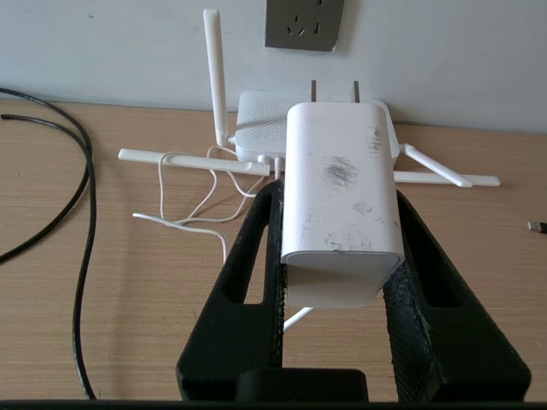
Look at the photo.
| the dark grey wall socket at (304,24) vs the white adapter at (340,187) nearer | the white adapter |
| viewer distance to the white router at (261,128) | 46.7 centimetres |
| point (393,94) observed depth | 50.2 centimetres |
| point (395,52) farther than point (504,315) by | 11.7 centimetres |
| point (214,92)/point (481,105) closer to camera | point (214,92) |
